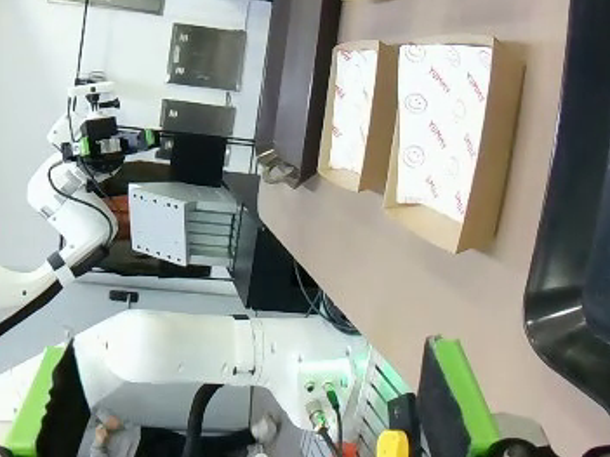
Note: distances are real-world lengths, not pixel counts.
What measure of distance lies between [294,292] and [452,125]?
53.54 inches

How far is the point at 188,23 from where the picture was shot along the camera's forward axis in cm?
428.7

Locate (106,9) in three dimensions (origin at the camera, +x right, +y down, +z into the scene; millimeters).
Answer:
(-1373, -1531, 4063)

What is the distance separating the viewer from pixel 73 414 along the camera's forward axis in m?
0.13

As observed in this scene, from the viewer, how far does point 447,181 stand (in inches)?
18.47

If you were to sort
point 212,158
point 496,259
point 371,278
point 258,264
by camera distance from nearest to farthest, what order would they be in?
point 496,259 → point 371,278 → point 258,264 → point 212,158

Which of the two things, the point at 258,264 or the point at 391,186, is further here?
the point at 258,264

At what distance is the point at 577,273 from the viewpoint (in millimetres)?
324

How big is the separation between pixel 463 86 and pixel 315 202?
0.40m

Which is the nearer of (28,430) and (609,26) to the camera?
(28,430)

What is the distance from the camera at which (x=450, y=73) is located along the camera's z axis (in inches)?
17.59

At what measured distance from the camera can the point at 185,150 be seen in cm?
243.2

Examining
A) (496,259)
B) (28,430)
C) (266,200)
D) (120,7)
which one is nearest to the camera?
(28,430)

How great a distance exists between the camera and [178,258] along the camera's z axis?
2.10 meters

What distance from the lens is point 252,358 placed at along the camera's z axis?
0.96 metres

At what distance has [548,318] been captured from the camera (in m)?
0.33

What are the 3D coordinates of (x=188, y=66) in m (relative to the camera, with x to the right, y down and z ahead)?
(-0.830, -1.163, 4.370)

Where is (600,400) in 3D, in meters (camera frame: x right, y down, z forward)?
(0.142, 0.083, 0.273)

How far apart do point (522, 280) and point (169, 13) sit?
4.29 m

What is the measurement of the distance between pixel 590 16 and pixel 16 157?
4419mm

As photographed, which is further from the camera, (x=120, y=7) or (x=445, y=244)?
(x=120, y=7)

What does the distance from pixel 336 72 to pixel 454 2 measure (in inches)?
8.44

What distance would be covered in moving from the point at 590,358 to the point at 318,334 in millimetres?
718
